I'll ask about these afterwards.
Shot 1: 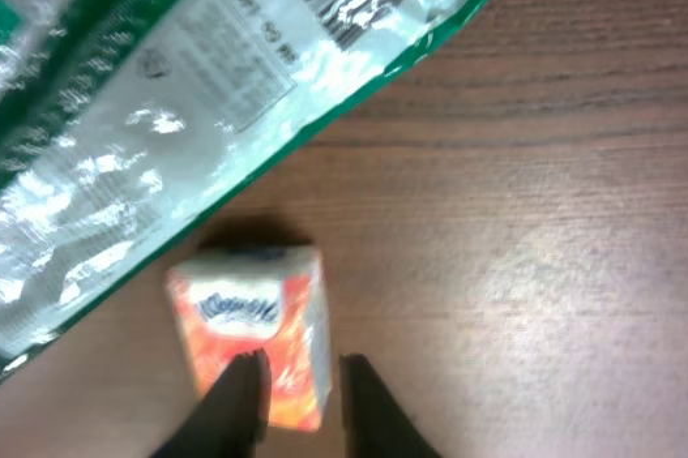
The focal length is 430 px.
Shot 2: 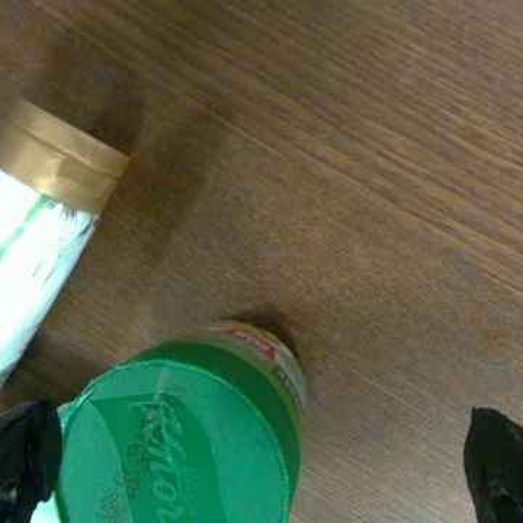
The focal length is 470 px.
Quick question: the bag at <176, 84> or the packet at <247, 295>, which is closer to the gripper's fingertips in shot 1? The packet
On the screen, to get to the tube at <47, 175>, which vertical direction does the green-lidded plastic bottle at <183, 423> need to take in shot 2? Up
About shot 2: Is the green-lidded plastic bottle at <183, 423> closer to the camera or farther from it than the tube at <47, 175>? Closer
